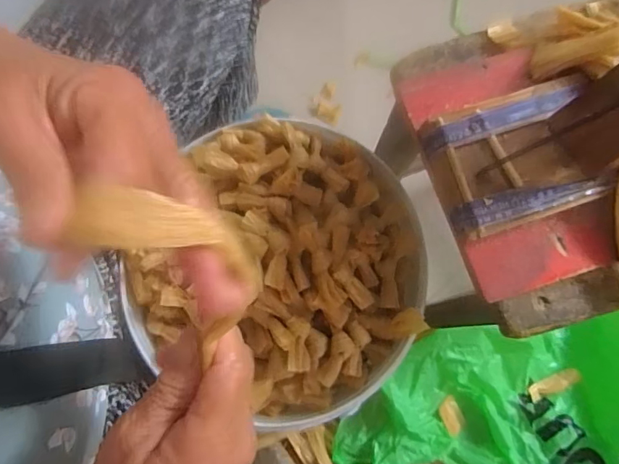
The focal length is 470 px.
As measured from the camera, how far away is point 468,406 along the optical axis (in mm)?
678

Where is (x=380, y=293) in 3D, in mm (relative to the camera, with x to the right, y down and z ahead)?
(64, 55, 436)

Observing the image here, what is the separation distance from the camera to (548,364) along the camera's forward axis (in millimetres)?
708

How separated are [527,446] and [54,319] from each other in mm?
635

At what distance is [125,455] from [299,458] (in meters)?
0.496

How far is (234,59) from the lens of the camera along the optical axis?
436mm

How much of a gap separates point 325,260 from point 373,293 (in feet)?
0.205

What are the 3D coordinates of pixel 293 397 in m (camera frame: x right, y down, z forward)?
(-0.014, 0.142, 0.416)

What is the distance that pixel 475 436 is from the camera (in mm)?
676

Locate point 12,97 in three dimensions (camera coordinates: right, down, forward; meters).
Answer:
(-0.110, -0.050, 0.167)

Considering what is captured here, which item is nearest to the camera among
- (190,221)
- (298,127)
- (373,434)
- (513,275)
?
(190,221)

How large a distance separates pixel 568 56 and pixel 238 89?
1.054 feet

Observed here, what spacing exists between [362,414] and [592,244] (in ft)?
1.424

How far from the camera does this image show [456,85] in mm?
350

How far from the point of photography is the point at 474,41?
372mm

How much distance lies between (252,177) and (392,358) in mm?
207

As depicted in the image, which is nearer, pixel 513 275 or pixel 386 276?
pixel 513 275

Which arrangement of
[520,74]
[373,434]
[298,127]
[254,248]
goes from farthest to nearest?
[373,434] → [298,127] → [254,248] → [520,74]

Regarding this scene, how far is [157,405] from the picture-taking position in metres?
0.226

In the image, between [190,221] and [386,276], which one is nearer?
[190,221]

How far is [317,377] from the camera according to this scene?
1.359ft

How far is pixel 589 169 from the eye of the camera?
0.304m

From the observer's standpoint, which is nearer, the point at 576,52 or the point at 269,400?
the point at 576,52
